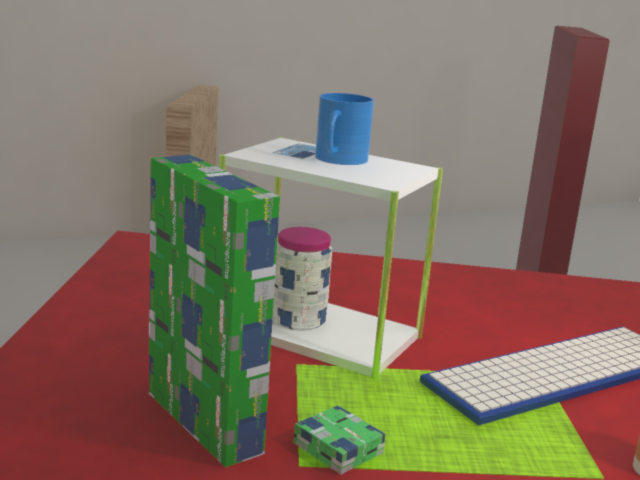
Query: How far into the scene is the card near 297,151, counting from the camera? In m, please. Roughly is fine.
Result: ~1.3m
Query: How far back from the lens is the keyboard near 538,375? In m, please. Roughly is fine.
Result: ~1.2m
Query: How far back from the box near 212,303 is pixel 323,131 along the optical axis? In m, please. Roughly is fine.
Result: ~0.3m
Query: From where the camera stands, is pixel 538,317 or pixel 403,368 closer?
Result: Pixel 403,368
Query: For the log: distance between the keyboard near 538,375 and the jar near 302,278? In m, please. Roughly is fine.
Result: ~0.4m
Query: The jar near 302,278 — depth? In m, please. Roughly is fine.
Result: ~1.3m
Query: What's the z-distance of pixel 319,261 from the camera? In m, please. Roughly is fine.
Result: ~1.3m
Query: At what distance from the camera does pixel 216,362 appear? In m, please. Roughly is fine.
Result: ~1.0m
